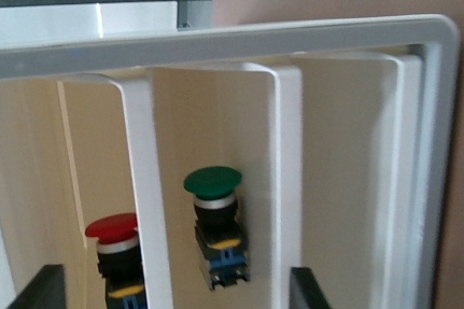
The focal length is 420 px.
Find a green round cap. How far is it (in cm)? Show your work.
Position in the image: (212, 183)
Edges: (184, 183), (239, 183)
Size in pixels = 239 - 184 = 55 px
Actual size ≈ 3.7 cm
Depth = focal length × actual size / size in pixels = 420 × 3.7 / 55 = 28.3 cm
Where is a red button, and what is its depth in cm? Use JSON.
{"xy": [116, 227], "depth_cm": 25.9}
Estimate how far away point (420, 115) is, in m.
0.210
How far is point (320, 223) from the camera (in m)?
0.291
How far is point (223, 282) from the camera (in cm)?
28.6
